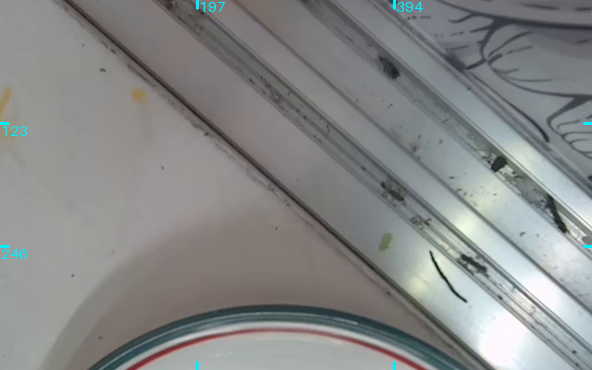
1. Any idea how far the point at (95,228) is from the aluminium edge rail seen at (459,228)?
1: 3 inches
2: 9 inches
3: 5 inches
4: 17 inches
3
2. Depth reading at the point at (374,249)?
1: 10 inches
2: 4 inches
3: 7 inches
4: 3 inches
3
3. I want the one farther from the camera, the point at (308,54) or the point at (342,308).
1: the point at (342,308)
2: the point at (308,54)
2
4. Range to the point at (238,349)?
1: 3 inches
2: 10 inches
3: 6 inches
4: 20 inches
3
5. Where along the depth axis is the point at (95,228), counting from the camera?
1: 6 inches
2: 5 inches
1
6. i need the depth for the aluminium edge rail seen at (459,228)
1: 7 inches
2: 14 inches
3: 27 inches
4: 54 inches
1
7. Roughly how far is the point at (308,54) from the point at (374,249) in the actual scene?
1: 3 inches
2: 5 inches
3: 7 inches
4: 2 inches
1
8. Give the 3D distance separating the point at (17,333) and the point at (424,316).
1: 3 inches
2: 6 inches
2
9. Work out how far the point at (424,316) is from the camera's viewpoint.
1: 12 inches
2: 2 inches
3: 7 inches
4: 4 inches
3
